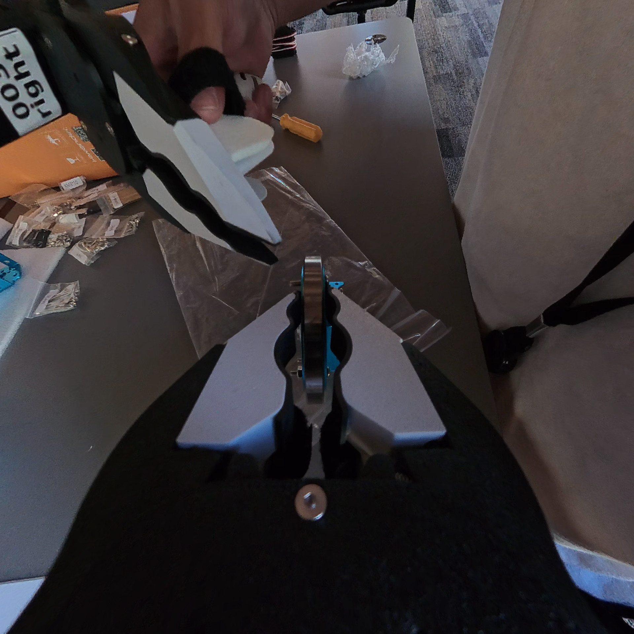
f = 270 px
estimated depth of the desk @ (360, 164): 12.3 inches.
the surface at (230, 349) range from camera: 3.6 inches.
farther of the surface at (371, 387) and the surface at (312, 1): The surface at (312, 1).
